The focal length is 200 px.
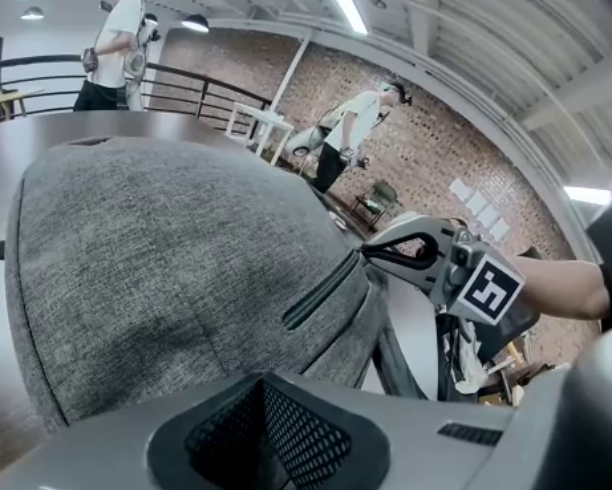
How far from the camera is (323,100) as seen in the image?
11.402ft

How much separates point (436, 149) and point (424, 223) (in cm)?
379.0

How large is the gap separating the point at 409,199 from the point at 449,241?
365.3 cm

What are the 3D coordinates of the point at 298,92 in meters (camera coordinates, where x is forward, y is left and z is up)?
(3.571, 0.037, 3.018)

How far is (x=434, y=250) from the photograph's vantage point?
24.2 cm

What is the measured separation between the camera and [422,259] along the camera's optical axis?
252 millimetres

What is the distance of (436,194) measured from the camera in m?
3.212

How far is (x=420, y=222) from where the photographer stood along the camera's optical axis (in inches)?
9.38

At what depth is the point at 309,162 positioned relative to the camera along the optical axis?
3964 mm

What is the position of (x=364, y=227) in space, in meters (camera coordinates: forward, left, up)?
(3.575, -1.021, 0.307)

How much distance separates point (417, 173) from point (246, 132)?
3.156 metres

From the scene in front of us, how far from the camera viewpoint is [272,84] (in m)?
3.633

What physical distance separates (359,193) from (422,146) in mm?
1348

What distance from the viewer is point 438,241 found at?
232mm

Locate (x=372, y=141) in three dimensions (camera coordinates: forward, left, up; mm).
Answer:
(3420, -1199, 1809)

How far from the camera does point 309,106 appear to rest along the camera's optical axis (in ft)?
11.799

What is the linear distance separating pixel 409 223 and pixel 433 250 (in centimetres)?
4.8
